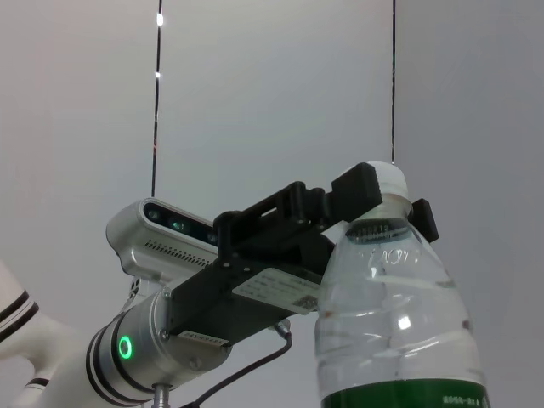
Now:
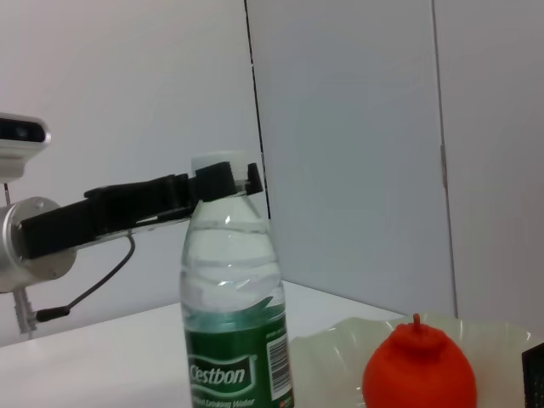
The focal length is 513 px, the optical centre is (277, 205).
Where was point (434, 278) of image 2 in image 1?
out of view
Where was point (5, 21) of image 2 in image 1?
[178, 140]
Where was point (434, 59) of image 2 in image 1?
out of view
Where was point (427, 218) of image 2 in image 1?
out of view
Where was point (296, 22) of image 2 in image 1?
[448, 160]
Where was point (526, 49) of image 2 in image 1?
out of view
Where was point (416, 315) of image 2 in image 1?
out of view
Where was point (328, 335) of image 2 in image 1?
out of view
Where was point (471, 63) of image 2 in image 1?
out of view
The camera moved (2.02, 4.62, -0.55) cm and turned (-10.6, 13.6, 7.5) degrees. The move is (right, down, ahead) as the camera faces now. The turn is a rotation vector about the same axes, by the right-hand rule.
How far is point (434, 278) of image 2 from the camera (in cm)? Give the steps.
Same point in image 1: out of view, so can't triangulate
Estimated depth ≈ 61.1 cm
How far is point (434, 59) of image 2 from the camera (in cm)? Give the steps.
Same point in image 1: out of view, so can't triangulate
Estimated depth ≈ 56.2 cm
